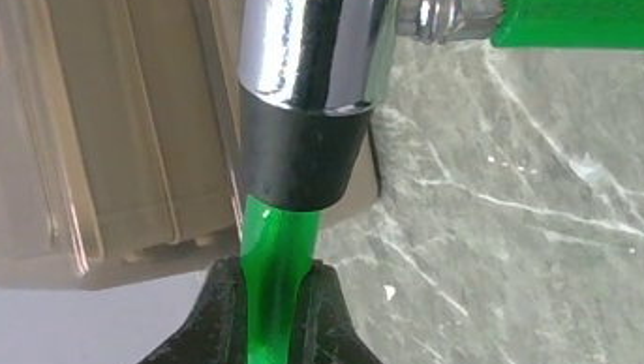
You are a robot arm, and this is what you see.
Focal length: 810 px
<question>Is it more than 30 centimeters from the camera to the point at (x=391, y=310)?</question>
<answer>yes</answer>
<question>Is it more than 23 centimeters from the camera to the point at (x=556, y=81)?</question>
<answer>yes</answer>
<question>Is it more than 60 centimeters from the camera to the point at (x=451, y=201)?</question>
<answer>no</answer>
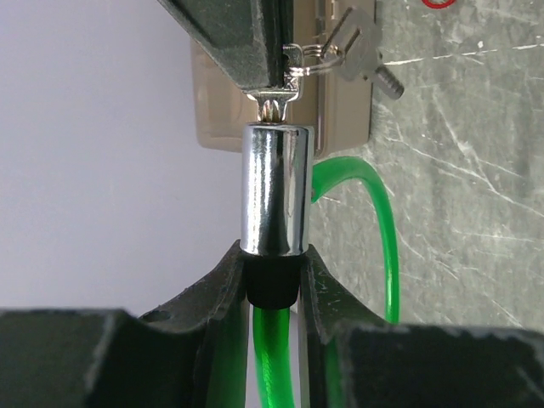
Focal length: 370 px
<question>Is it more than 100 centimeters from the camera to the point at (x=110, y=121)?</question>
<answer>no</answer>
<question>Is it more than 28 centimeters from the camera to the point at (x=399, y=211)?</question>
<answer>yes</answer>
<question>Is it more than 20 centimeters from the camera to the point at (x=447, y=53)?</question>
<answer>yes</answer>
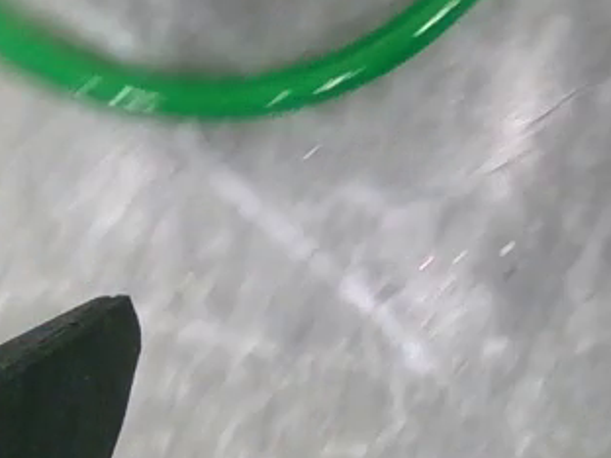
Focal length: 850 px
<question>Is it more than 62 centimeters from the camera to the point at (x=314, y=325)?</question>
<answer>no</answer>
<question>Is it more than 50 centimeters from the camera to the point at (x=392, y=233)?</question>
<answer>no</answer>
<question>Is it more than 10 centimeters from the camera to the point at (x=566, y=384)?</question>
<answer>yes</answer>
